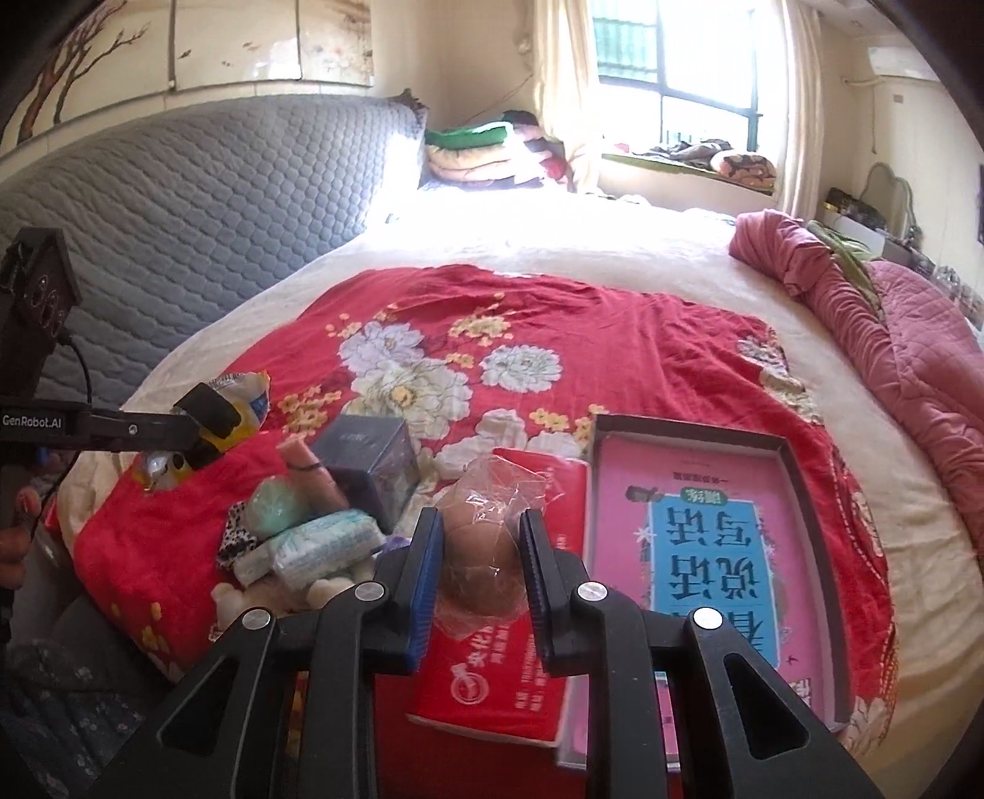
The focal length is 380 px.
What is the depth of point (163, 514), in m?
0.30
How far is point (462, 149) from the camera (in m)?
1.56
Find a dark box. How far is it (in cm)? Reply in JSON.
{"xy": [367, 453], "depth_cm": 29.1}
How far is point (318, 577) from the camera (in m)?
0.21
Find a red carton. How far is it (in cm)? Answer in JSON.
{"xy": [480, 686], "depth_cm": 14.1}
